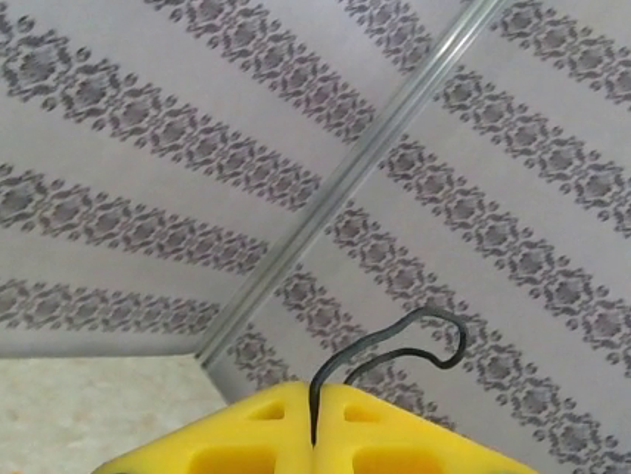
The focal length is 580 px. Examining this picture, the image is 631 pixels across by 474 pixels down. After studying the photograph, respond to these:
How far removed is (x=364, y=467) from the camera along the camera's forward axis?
0.074 meters

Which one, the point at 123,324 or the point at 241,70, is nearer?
the point at 241,70

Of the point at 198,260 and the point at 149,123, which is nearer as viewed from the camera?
the point at 149,123

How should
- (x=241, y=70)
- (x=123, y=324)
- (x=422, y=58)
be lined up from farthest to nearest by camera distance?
1. (x=422, y=58)
2. (x=123, y=324)
3. (x=241, y=70)

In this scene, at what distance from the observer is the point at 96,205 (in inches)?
25.51

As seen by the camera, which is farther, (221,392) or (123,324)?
(221,392)

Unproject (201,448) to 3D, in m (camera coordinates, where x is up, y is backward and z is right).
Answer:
(-0.026, -0.073, -0.014)

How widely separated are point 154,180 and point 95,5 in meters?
0.233

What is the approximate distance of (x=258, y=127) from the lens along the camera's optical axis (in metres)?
0.743

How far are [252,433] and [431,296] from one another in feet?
2.595

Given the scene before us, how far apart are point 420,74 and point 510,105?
0.145 metres

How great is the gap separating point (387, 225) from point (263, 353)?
0.296 meters

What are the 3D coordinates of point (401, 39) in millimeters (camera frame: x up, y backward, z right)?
(282, -813, 123)

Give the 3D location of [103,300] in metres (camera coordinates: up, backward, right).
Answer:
(-0.083, -0.763, -0.278)

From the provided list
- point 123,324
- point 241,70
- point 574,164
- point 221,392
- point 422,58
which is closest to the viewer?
point 241,70

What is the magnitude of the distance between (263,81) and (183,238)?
0.243m

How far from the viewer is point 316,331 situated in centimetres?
92.7

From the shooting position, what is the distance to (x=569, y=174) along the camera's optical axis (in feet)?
2.544

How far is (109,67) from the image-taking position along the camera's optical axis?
0.544 m

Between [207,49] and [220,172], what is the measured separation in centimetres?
18.5

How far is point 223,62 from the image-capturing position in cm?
63.2

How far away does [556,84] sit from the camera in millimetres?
800

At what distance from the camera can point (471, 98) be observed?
2.816ft
